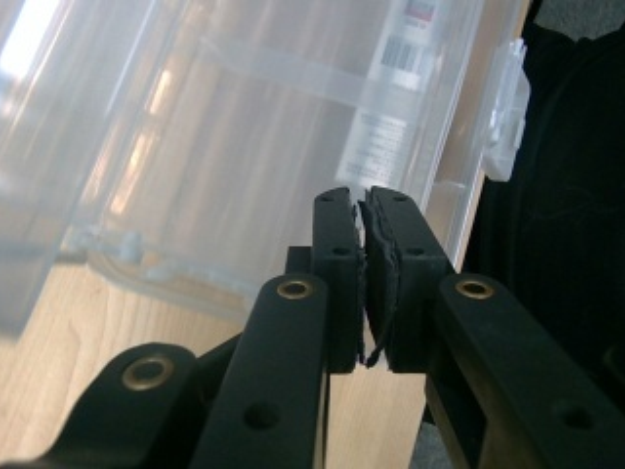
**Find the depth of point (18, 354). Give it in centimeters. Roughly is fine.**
Maybe 31 cm.

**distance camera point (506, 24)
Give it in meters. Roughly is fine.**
The camera is 0.24 m from point (506, 24).

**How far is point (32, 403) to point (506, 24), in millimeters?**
I get 394 mm.

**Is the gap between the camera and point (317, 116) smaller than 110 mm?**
no

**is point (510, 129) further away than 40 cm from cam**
no

